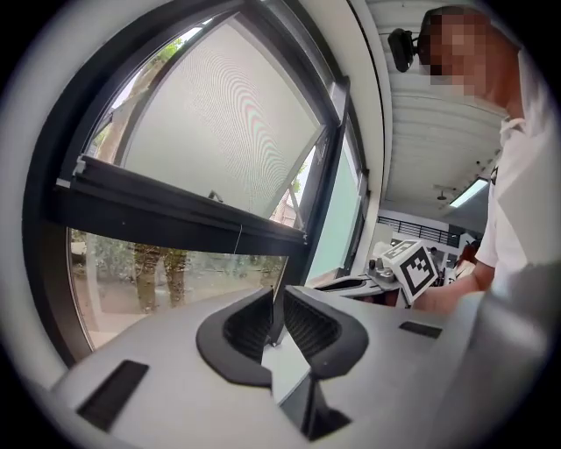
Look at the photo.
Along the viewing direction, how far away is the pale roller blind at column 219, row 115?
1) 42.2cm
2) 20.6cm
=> 1
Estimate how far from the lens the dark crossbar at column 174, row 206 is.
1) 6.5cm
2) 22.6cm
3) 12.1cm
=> 2
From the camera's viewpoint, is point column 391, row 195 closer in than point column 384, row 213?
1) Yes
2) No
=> 1
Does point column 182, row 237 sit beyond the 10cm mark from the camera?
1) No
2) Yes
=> 2
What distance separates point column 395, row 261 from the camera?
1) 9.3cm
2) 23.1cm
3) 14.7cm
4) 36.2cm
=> 3
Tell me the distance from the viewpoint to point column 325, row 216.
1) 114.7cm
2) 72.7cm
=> 2
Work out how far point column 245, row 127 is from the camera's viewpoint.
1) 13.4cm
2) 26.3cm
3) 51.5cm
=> 3
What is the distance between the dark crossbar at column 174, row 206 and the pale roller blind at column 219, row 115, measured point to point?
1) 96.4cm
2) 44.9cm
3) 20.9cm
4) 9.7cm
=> 2
